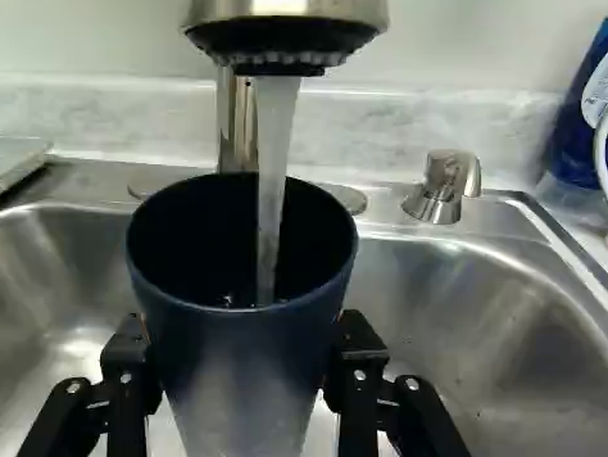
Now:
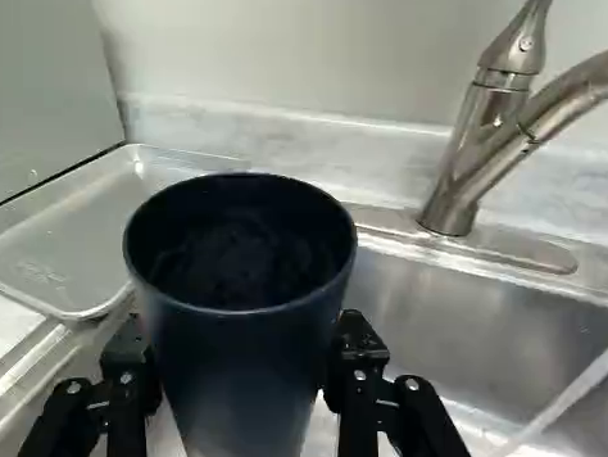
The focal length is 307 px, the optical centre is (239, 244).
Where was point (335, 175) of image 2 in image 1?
[156, 146]
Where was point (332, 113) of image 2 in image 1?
[134, 76]
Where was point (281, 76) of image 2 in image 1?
[69, 38]
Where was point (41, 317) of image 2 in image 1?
out of view
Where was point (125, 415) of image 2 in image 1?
on the gripper
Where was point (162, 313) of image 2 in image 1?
on the gripper
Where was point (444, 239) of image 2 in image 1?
hidden
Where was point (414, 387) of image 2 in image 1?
on the gripper
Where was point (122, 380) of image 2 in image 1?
on the gripper
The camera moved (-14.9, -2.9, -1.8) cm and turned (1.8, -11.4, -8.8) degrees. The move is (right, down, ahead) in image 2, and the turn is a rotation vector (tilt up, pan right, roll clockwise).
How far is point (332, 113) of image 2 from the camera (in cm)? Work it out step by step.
In image 1: (134, 76)
Lens distortion: small
Without the rotation = (134, 76) rotated by (-1.8, 11.4, 8.8) degrees = (224, 86)
Parallax in x = 224 - 332 = -108 px
Pixels from centre = 224 - 239 = -15 px
Depth = (focal length * move right - pixels from centre * move ahead) / parallax = (307 * (-14.9) - (-15) * (-1.8)) / (-108) = (-4574.3 - 27) / (-108) = -4601.3 / (-108) = 42.6 cm
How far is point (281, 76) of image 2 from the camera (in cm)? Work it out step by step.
In image 1: (69, 38)
Lens distortion: small
Without the rotation = (69, 38) rotated by (-1.8, 11.4, 8.8) degrees = (173, 49)
Parallax in x = 173 - 281 = -108 px
Pixels from centre = 173 - 239 = -66 px
Depth = (focal length * move right - pixels from centre * move ahead) / parallax = (307 * (-14.9) - (-66) * (-1.8)) / (-108) = (-4574.3 - 118.8) / (-108) = -4693.1 / (-108) = 43.5 cm
